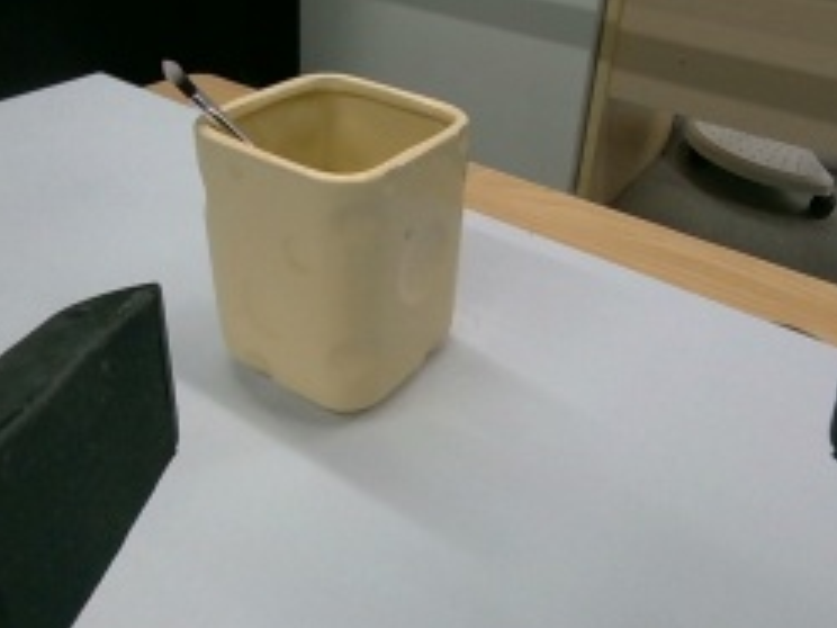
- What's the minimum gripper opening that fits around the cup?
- 96 mm, roughly.
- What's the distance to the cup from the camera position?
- It's 242 mm away.
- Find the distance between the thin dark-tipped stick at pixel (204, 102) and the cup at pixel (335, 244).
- approx 73 mm
